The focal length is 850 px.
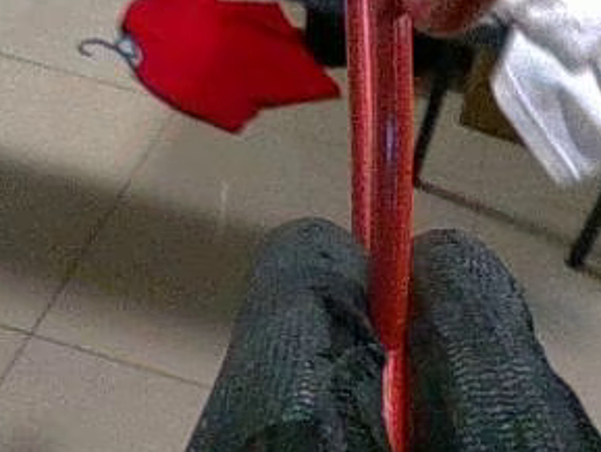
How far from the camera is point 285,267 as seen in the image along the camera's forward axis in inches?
3.10

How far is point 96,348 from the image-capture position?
1.014m

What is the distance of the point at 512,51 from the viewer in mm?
400

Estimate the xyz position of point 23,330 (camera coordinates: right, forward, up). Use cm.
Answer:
(-33.3, 102.4, -12.5)

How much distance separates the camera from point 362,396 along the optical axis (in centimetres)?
6.4

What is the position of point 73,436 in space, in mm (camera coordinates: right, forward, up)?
(-248, 933, -230)

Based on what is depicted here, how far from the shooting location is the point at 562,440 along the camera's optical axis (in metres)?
0.060

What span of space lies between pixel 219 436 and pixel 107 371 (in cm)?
97.0

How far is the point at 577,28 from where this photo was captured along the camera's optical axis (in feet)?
1.240

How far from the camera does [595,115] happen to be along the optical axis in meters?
0.390

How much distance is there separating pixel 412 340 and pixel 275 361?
0.014 meters

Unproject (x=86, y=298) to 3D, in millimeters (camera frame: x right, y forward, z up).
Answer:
(-268, 1062, -91)

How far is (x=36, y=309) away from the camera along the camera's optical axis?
3.431ft

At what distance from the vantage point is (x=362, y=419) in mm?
62
